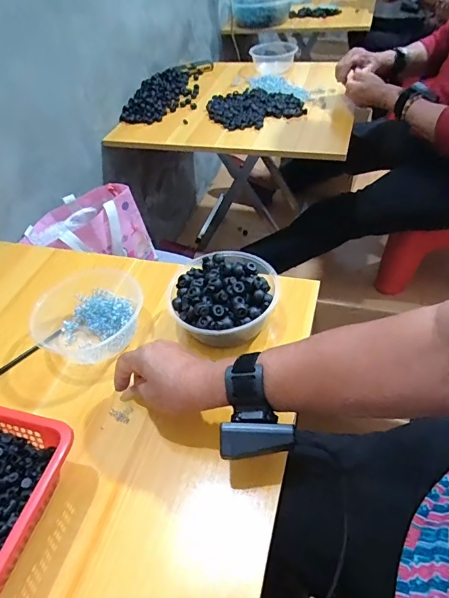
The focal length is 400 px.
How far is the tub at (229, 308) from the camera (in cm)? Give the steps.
Opposite edges: (166, 295), (278, 295)
Physical span: about 14.8 cm
Span in pixels = 278 - 166 = 112 px
Depth = focal length * physical span / span in pixels = 400 * 14.8 / 112 = 52.9 cm
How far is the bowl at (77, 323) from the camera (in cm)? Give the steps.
Opposite edges: (30, 315), (139, 315)
Physical span: about 14.9 cm
Span in pixels = 139 - 30 = 109 px
Depth = focal length * physical span / span in pixels = 400 * 14.9 / 109 = 54.7 cm
